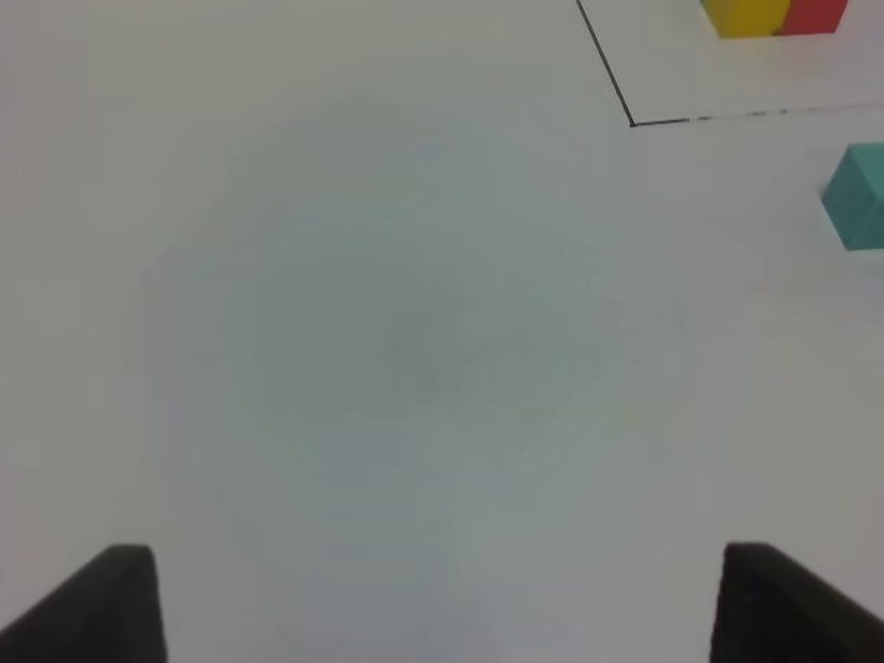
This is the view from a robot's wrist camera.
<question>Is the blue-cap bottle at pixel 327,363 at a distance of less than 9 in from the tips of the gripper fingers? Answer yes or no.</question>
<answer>This photo doesn't show any blue-cap bottle.</answer>
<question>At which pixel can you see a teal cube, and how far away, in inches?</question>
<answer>858,195, 18.2 in</answer>
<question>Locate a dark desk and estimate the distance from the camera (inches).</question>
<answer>I can't spot any dark desk.</answer>
